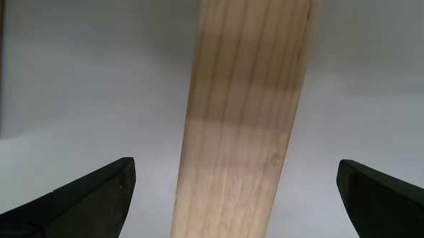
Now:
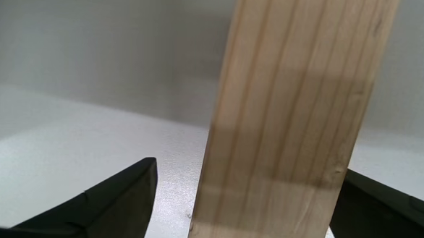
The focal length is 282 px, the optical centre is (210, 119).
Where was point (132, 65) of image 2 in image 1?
[125, 69]
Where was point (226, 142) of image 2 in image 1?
[196, 140]
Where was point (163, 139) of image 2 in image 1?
[155, 130]
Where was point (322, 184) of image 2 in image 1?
[267, 166]
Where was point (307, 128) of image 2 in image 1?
[254, 128]
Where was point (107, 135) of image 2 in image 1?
[108, 129]
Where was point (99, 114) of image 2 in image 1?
[100, 111]
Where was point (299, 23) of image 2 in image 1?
[243, 54]
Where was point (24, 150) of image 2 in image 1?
[39, 143]
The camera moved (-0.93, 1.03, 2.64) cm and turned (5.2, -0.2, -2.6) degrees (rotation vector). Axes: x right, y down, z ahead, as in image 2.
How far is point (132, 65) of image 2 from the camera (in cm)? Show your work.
In image 1: (125, 69)
Lens distortion: small
Without the rotation = (125, 69) rotated by (-5.2, 0.2, 2.6) degrees = (129, 91)
Shift in y = 91 - 65 = 26 px
Pixels from centre = 91 - 119 = -28 px
Depth = (focal length · move down - pixels from centre · move ahead) / shift = (282 · 1.03 - (-28) · 2.64) / 26 = (290.46 - (-73.92)) / 26 = 364.38 / 26 = 14.0 cm
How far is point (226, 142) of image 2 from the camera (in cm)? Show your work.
In image 1: (196, 140)
Lens distortion: small
Without the rotation = (196, 140) rotated by (-5.2, 0.2, 2.6) degrees = (195, 165)
Shift in x = 195 - 226 = -31 px
Pixels from centre = 195 - 210 = -15 px
Depth = (focal length · move right - pixels from centre · move ahead) / shift = (282 · (-0.93) - (-15) · 2.64) / (-31) = (-262.26 - (-39.6)) / (-31) = -222.66 / (-31) = 7.2 cm
